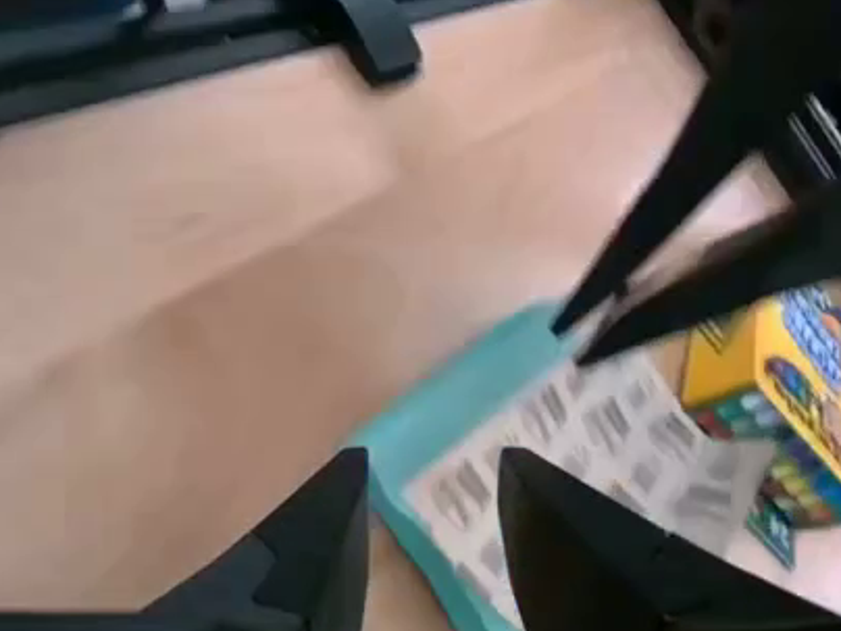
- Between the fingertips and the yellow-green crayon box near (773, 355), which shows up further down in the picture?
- the fingertips
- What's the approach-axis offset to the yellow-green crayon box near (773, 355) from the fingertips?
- 11.8 centimetres
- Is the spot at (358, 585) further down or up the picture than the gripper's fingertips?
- down
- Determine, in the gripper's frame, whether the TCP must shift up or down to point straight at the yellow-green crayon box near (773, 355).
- down
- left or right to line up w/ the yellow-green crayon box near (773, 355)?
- right
